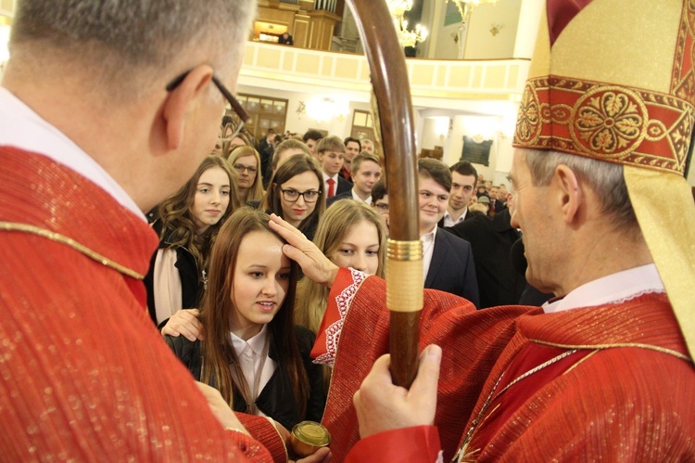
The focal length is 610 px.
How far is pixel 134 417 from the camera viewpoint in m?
0.64

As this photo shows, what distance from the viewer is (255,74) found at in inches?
719

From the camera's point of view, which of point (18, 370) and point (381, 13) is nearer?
point (18, 370)

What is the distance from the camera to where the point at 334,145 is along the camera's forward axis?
664 cm

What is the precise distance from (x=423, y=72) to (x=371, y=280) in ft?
50.4

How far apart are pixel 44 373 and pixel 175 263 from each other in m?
2.66

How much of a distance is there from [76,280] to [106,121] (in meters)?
0.22

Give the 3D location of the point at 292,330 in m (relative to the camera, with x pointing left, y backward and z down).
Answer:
(0.22, -2.41, 0.39)

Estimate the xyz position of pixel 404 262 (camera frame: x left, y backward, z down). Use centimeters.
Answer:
(-10, -108, 5)

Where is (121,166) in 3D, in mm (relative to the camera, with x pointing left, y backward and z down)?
(295, -803, -85)

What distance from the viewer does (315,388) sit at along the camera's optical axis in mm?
2424

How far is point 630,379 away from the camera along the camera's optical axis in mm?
1103

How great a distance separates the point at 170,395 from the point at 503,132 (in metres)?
14.9

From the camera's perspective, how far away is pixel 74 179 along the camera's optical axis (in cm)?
72

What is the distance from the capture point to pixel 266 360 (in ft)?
7.66

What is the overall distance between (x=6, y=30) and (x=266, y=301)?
14.7m

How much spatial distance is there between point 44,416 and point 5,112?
1.16 feet

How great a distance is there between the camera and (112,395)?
2.09 ft

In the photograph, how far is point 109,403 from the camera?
0.63m

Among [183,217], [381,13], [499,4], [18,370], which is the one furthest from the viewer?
[499,4]

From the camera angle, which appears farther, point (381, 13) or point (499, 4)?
point (499, 4)

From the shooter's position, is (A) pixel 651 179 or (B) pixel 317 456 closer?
(A) pixel 651 179

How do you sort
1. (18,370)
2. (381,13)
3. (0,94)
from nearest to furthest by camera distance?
1. (18,370)
2. (0,94)
3. (381,13)
